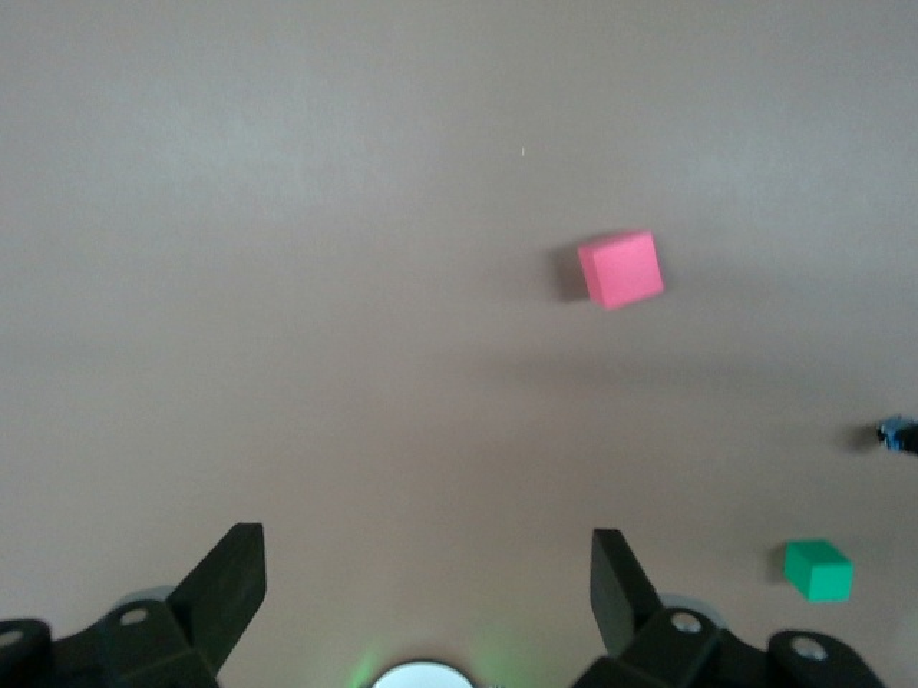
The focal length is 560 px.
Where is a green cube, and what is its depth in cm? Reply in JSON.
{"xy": [821, 572], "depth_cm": 64.4}
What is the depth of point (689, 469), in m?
0.660
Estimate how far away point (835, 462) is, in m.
0.665
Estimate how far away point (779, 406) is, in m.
0.644
